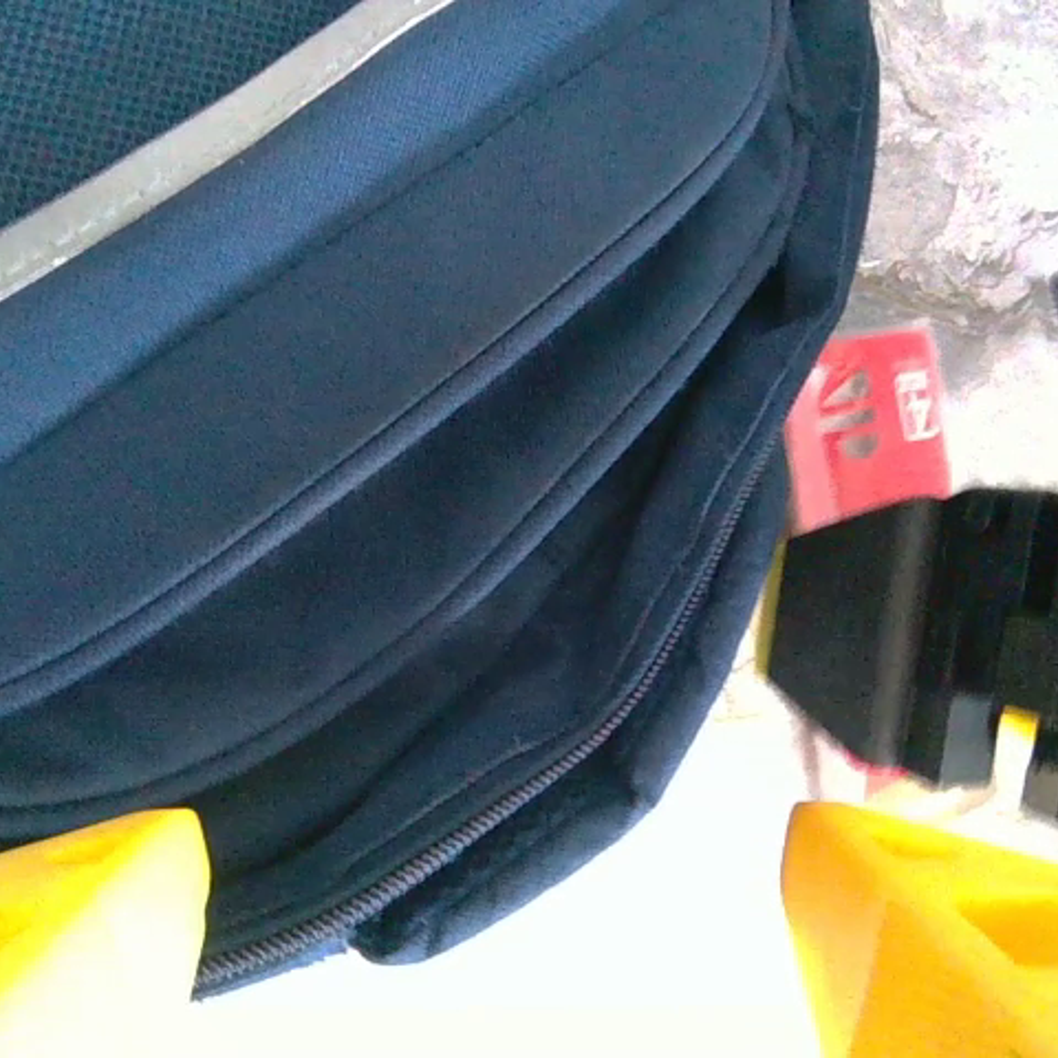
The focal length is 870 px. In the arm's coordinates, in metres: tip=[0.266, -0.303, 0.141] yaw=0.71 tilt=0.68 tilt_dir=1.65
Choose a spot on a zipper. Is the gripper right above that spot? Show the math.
Zipper: pixel (294, 937)
Spot straight below the gripper: (325, 756)
Gap right in the image ≈ -0.008 m
Gap up in the image ≈ -0.026 m
Image right, in the arm's axes = (cos(yaw), sin(yaw)) = (cos(0.71), sin(0.71)) = (0.758, 0.652)
Image up, in the arm's axes = (-sin(yaw), cos(yaw)) = (-0.652, 0.758)
Move = gap right × image right + gap up × image up = -0.008 × (0.758, 0.652) + (-0.026) × (-0.652, 0.758) = (0.011, -0.025) m
New position = tip + move = (0.266, -0.303) + (0.011, -0.025) = (0.277, -0.328) m
Distance to move = √(0.011² + (-0.025)²) = 0.027 m
Lined up (within 0.02 m)? 0.027 ≥ 0.02, so no
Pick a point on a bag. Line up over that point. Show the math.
Bag: pixel (294, 468)
Spot straight below the gripper: (325, 756)
Gap right in the image ≈ -0.011 m
Gap up in the image ≈ 0.048 m
Image right, in the arm's axes = (cos(yaw), sin(yaw)) = (cos(0.71), sin(0.71)) = (0.758, 0.652)
Image up, in the arm's axes = (-sin(yaw), cos(yaw)) = (-0.652, 0.758)
Move = gap right × image right + gap up × image up = -0.011 × (0.758, 0.652) + 0.048 × (-0.652, 0.758) = (-0.040, 0.029) m
New position = tip + move = (0.266, -0.303) + (-0.040, 0.029) = (0.226, -0.274) m
Distance to move = √((-0.040)² + 0.029²) = 0.049 m
Lined up to begin with (within 0.02 m)? 0.049 ≥ 0.02, so no
